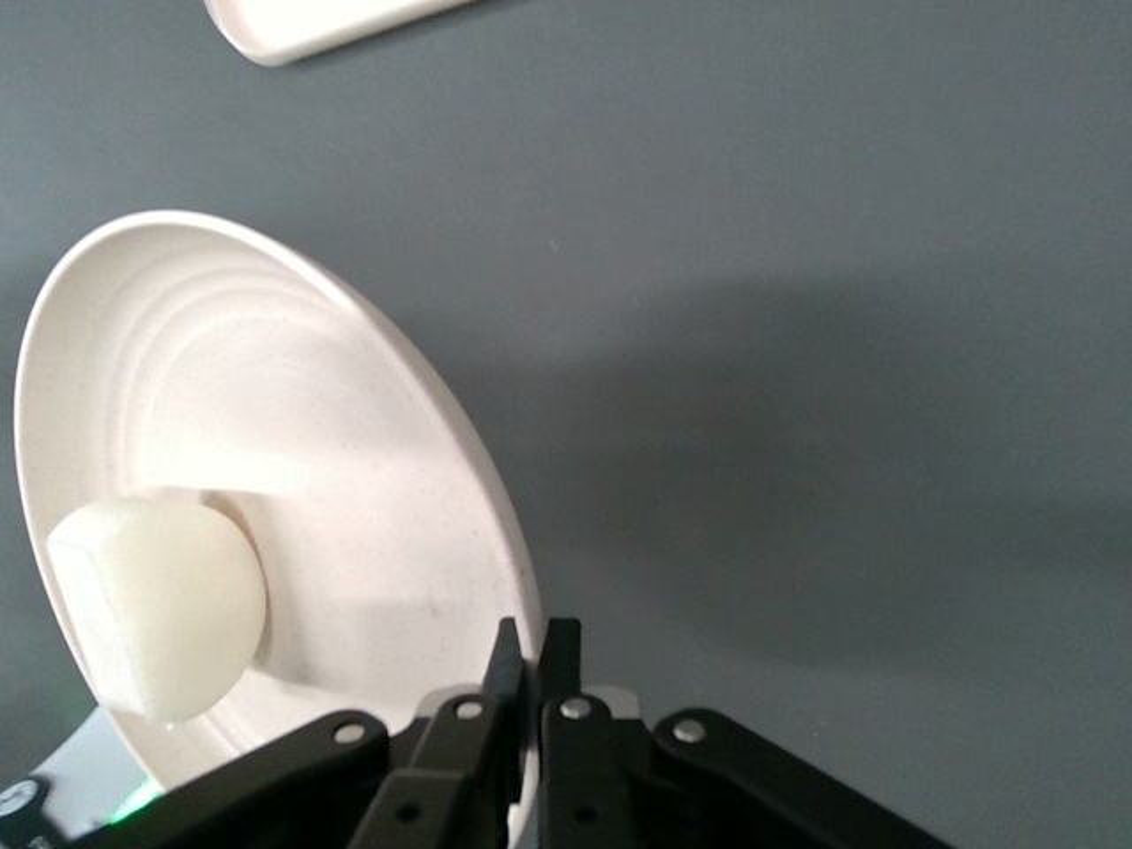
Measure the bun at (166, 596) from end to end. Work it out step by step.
True size ~ 6.4 cm
Edges: (133, 498), (205, 713)
Size in the image = sqrt((205 - 133)**2 + (713 - 498)**2) = 227 px
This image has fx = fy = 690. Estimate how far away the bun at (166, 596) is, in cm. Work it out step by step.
Distance from the camera = focal length * true size / size in the image = 690 * 6.4 / 227 = 19.5 cm
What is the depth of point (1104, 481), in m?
0.306
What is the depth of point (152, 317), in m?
0.180
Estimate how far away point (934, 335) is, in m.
0.309
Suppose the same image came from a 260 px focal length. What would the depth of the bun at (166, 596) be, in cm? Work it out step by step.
Distance from the camera = focal length * true size / size in the image = 260 * 6.4 / 227 = 7.3 cm
